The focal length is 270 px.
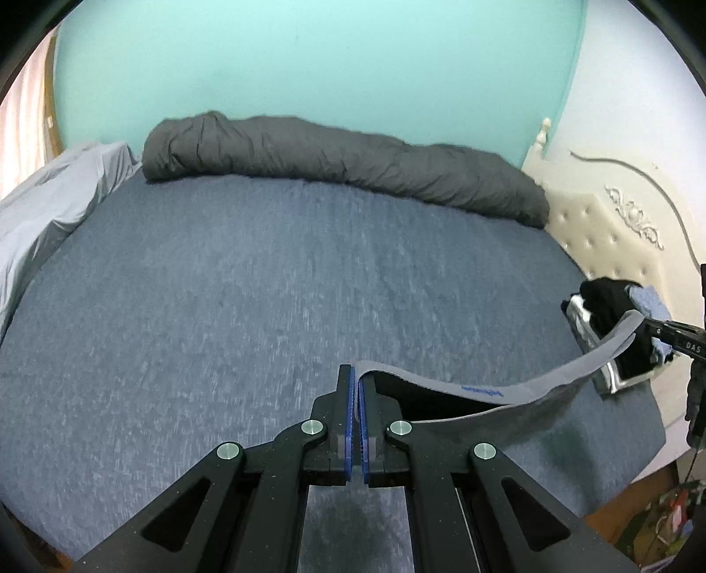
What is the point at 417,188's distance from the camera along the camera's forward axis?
0.891 m

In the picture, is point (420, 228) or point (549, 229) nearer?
point (420, 228)

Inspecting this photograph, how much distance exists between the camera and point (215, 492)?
0.050 m

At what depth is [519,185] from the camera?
904mm

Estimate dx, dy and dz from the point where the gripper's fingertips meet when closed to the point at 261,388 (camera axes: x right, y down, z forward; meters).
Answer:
(-0.145, 0.103, 0.258)

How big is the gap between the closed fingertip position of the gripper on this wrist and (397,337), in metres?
0.386

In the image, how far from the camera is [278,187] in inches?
32.13

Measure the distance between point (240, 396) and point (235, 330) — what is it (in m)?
0.127

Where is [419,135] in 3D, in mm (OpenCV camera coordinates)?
(274, -704, 999)

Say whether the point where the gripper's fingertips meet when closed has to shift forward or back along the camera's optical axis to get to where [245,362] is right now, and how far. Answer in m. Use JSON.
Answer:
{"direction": "forward", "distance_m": 0.282}

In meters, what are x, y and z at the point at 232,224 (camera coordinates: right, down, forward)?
(-0.325, -0.198, 0.653)

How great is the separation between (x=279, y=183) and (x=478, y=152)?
83.5 centimetres

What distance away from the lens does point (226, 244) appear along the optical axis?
59.9 centimetres

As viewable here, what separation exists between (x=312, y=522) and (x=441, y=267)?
638 mm

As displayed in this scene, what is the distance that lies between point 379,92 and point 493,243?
0.732 m

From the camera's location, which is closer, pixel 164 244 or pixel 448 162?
pixel 164 244

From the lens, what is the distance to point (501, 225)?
0.989m

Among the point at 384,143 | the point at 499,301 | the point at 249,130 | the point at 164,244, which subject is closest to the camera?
the point at 164,244

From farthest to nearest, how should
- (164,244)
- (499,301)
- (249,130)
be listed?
(249,130)
(499,301)
(164,244)

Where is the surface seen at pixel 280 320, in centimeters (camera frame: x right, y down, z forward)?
(-13.6, 3.8, 48.6)

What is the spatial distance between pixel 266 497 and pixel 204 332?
1.489 ft

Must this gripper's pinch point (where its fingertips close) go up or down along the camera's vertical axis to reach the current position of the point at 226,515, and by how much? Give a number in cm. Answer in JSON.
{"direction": "down", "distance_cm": 1.9}

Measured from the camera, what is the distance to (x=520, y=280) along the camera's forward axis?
751 mm

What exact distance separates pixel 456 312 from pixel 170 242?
711mm

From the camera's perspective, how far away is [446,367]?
1.556ft

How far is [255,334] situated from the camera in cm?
45.4
